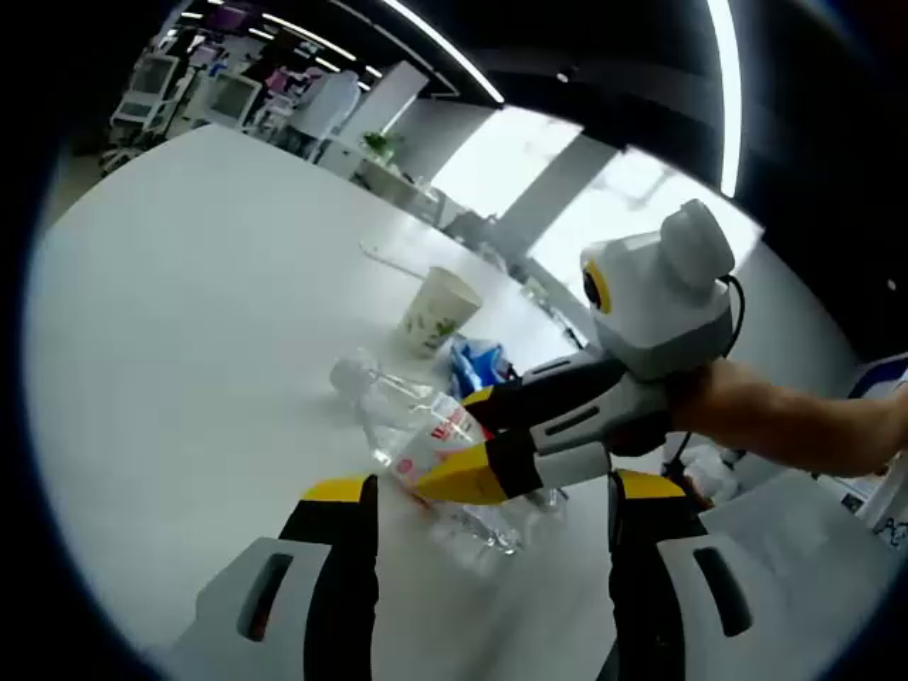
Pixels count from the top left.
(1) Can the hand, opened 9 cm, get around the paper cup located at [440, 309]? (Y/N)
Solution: Y
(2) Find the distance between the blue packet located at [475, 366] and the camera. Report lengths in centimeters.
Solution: 32.2 cm
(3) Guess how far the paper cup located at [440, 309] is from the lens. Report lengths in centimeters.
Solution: 28.4 cm
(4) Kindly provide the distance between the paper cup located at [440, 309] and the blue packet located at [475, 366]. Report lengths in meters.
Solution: 0.075 m
